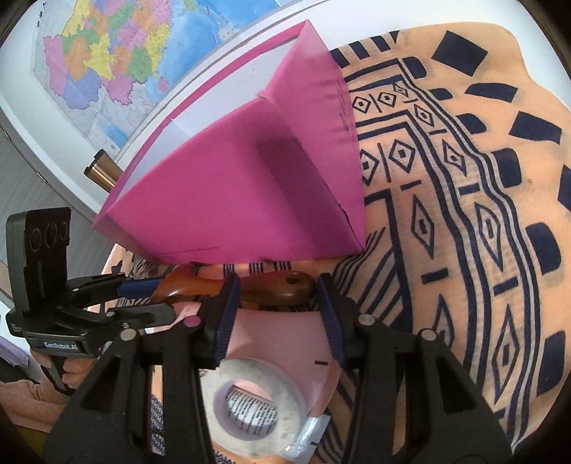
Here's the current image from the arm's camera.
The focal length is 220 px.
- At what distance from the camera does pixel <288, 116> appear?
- 2.4 in
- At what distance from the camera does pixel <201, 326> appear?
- 2.9 in
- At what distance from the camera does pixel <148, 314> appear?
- 5.0 in
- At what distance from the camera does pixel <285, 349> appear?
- 4.0 in
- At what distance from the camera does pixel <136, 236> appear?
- 7.0 in
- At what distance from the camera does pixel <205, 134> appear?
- 2.6 in
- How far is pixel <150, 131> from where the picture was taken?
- 17.8 in
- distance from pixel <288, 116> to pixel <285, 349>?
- 4.2 in
